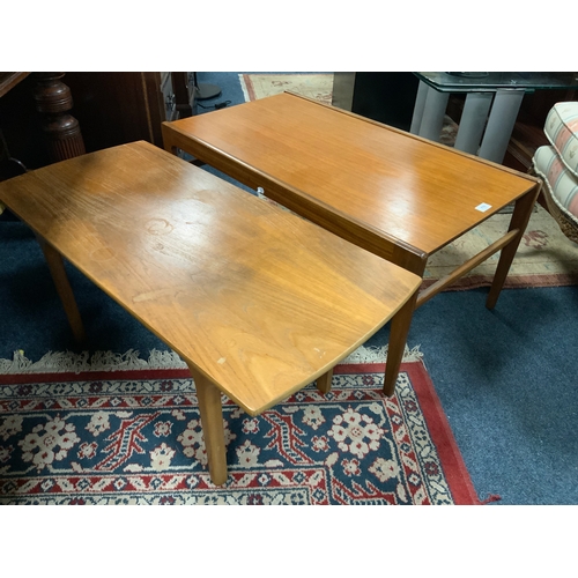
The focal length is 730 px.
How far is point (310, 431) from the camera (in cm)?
177.4
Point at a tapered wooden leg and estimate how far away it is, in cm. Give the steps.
Location: (513, 244)
Edges: (488, 308), (536, 184)
Size in pixels = sqrt((536 - 488)^2 + (308 - 184)^2) = 133 px
Actual size ≈ 35.0 cm
Depth = focal length * actual size / size in pixels = 730 * 35.0 / 133 = 192.1 cm
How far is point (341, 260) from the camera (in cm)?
157.1
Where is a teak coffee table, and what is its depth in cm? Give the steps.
Location: (361, 179)
Edges: (163, 124), (520, 235)
Size in pixels = sqrt((520 - 163)^2 + (235 - 124)^2) = 374 px
Actual size ≈ 96.3 cm
Depth = focal length * actual size / size in pixels = 730 * 96.3 / 374 = 188.0 cm
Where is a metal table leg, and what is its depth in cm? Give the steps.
Location: (501, 124)
Edges: (489, 160), (512, 89)
Size in pixels = sqrt((512 - 489)^2 + (160 - 89)^2) = 75 px
Actual size ≈ 24.6 cm
Depth = focal length * actual size / size in pixels = 730 * 24.6 / 75 = 239.4 cm
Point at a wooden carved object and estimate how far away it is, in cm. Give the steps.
Location: (58, 117)
Edges: (46, 73), (68, 157)
Size in pixels = sqrt((68 - 46)^2 + (157 - 73)^2) = 87 px
Actual size ≈ 26.2 cm
Depth = focal length * actual size / size in pixels = 730 * 26.2 / 87 = 219.8 cm
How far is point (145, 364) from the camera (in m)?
1.909
